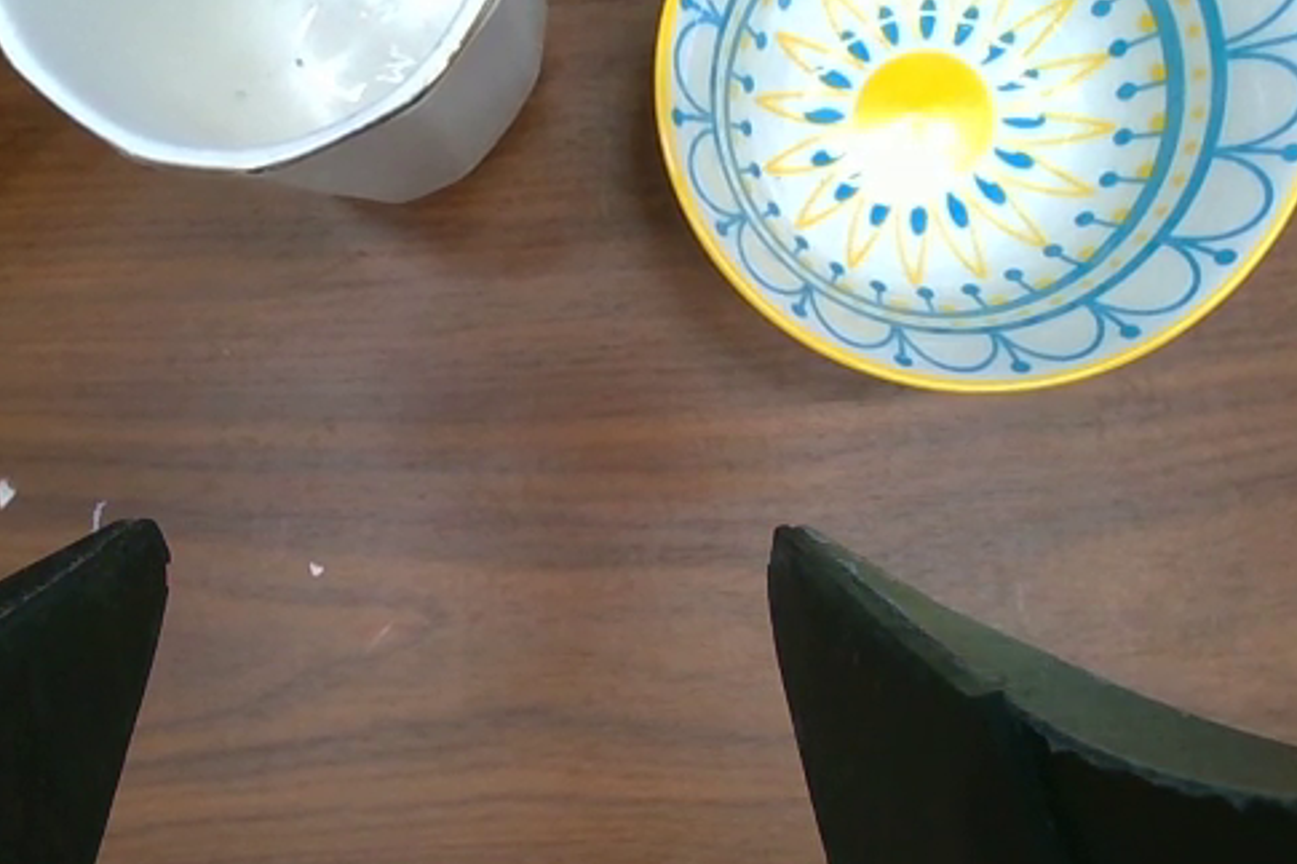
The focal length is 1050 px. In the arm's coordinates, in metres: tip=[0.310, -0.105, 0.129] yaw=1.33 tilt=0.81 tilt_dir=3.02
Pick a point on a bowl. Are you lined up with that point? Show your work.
Bowl: pixel (996, 60)
Where the gripper would land if lowered straight down: (541, 458)
Gap right in the image ≈ 0.104 m
Gap up in the image ≈ 0.092 m
Image right, in the arm's axes = (cos(yaw), sin(yaw)) = (cos(1.33), sin(1.33)) = (0.238, 0.971)
Image up, in the arm's axes = (-sin(yaw), cos(yaw)) = (-0.971, 0.238)
Move = gap right * image right + gap up * image up = 0.104 * (0.238, 0.971) + 0.092 * (-0.971, 0.238) = (-0.065, 0.123) m
Target = tip + move = (0.310, -0.105) + (-0.065, 0.123) = (0.245, 0.018) m
Length of the move = sqrt((-0.065)^2 + 0.123^2) = 0.139 m
Lined up (within 0.02 m)? 0.139 >= 0.02, so no
